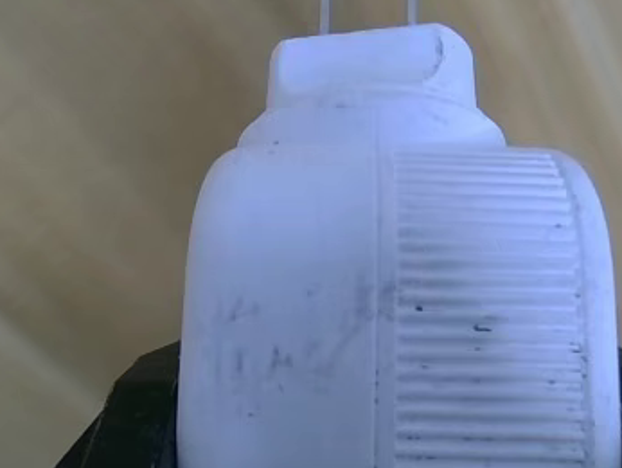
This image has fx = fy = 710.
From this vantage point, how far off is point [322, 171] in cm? 7.0 centimetres
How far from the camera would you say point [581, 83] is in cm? 19.5 centimetres
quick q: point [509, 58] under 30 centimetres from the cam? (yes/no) yes
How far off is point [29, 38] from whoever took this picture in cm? 11.8 centimetres
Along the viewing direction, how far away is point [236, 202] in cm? 7.0 centimetres
